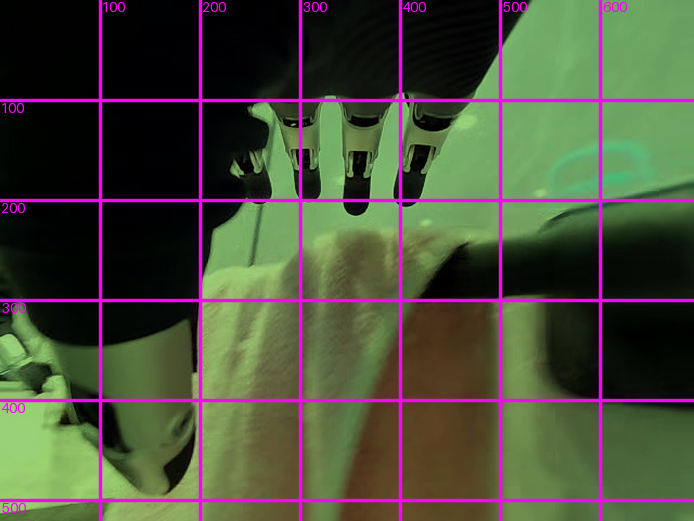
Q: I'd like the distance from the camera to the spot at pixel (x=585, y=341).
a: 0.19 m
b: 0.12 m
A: b
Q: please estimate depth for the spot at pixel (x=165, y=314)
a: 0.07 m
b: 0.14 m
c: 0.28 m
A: a
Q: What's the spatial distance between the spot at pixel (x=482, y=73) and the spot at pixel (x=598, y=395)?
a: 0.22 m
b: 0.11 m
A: b
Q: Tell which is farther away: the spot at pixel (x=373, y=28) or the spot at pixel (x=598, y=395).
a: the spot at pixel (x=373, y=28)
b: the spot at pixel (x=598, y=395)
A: b
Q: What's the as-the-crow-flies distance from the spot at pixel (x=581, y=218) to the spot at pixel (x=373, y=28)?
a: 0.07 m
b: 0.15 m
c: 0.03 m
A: a
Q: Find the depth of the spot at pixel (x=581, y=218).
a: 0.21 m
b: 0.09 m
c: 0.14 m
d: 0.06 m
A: b
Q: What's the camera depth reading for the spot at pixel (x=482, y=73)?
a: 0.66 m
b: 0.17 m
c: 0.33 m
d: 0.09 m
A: d
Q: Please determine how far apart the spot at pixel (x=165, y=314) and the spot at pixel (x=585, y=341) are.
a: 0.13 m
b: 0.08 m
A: a
